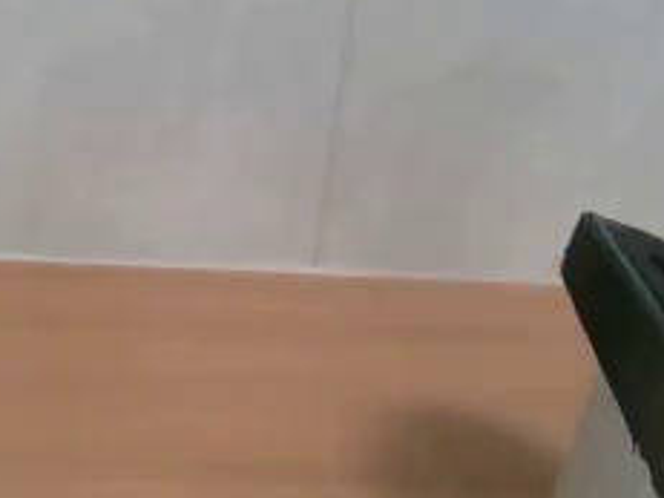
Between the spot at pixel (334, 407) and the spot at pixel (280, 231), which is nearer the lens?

The spot at pixel (334, 407)

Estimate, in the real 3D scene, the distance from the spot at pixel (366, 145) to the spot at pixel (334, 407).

302 millimetres

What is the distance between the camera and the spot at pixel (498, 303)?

991 millimetres

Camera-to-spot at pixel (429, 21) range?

909 millimetres

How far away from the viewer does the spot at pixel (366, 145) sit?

955 millimetres

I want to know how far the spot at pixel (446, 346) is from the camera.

888 millimetres

